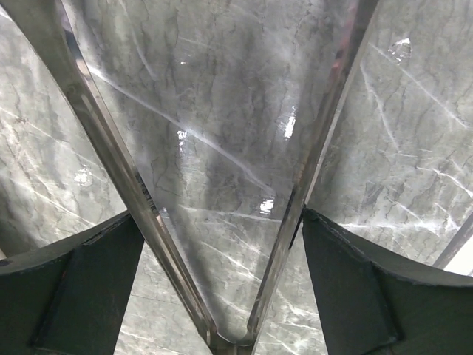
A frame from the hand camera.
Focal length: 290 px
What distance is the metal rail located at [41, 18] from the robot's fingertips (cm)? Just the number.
11
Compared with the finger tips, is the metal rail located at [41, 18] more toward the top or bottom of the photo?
top
